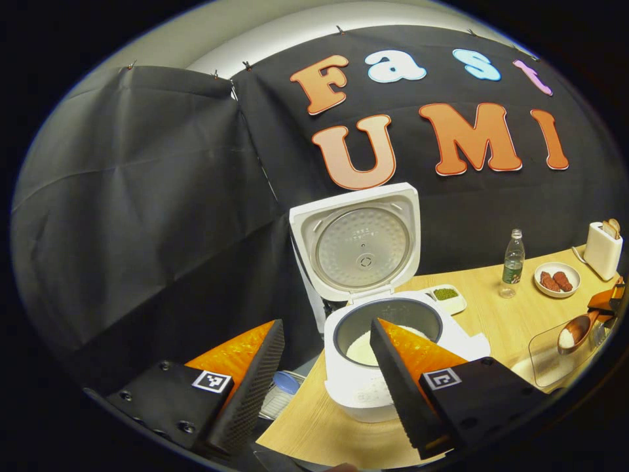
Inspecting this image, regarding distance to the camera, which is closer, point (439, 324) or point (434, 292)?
point (439, 324)

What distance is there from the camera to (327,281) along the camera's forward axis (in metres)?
0.42

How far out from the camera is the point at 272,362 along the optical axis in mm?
103

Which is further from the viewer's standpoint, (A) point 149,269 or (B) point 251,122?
(B) point 251,122

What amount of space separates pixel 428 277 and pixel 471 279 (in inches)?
6.77

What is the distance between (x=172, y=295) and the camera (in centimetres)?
47.5

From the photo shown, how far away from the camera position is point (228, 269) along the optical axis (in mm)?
683

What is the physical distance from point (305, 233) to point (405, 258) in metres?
0.21

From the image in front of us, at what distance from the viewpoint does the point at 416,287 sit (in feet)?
2.14

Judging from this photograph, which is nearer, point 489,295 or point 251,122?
point 489,295

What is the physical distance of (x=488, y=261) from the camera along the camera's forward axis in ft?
1.94

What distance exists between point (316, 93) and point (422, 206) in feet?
2.27

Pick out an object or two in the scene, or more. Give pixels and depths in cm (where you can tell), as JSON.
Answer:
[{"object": "clear container", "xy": [547, 358]}, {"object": "rice cooker", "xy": [352, 383], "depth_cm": 23.2}]

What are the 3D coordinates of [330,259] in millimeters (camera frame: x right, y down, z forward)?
(31, 52, 398)

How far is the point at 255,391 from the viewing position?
0.07 m

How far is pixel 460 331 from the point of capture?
0.24 m

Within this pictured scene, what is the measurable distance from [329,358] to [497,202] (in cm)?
73.8

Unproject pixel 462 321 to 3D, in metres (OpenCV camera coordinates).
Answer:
(0.378, 0.249, 0.396)
